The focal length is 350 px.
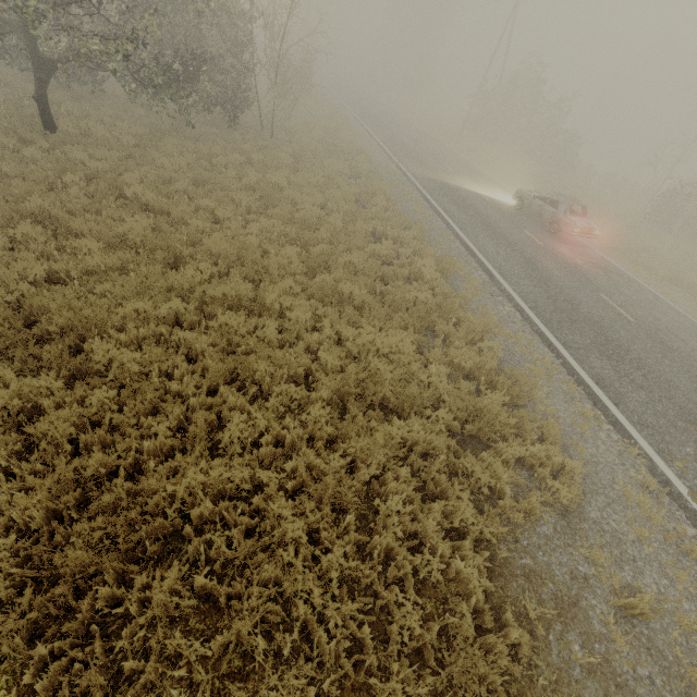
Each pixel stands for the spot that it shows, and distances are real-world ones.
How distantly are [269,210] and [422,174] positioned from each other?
11.8 metres

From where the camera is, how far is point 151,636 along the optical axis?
11.3ft

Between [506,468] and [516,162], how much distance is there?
33816 mm

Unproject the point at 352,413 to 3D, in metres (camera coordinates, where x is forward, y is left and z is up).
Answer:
(5.82, -0.06, -1.08)

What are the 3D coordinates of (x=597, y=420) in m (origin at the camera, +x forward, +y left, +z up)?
(6.95, -4.96, -1.44)

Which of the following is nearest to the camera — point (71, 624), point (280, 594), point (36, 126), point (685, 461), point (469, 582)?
point (71, 624)

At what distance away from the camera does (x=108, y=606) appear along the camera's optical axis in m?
3.46

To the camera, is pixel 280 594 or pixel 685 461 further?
pixel 685 461

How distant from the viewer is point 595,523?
5.29m

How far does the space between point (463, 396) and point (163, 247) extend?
7081 mm

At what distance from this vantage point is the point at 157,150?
497 inches

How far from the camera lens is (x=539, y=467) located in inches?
220

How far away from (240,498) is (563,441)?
18.8ft

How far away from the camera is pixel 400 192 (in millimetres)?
16297

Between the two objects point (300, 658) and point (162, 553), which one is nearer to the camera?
point (300, 658)

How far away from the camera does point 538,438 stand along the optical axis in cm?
636

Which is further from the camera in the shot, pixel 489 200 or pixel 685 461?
pixel 489 200

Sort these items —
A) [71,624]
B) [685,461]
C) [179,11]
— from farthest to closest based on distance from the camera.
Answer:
[179,11]
[685,461]
[71,624]

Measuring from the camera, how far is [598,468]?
613 centimetres

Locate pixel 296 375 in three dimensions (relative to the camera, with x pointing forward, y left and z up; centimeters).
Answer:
(623, 92, -48)

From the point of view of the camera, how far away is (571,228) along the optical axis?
14742 millimetres

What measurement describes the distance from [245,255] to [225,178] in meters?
6.25

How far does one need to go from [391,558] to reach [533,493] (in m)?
2.50
